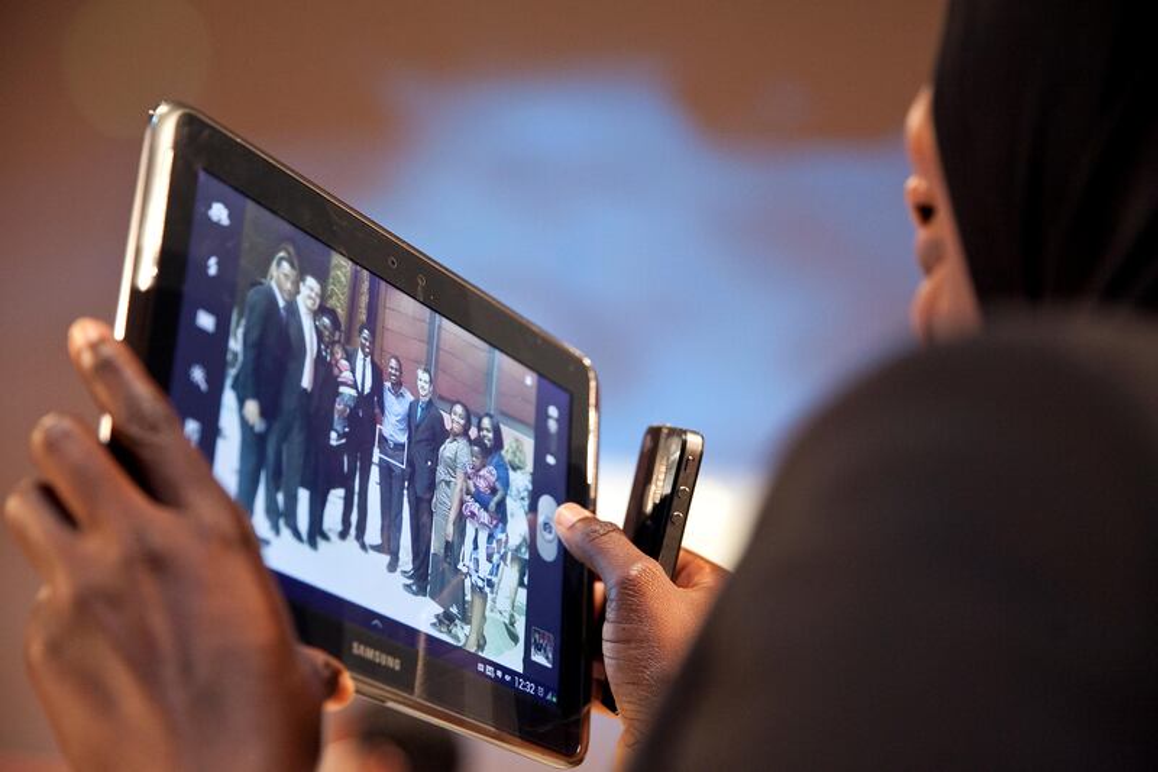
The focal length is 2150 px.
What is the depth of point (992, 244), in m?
0.592
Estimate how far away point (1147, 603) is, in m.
0.477
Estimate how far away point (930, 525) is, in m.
0.492
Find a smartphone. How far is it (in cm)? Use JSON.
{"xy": [662, 501], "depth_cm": 90.7}
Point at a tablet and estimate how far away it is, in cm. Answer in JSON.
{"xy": [371, 433], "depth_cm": 75.5}
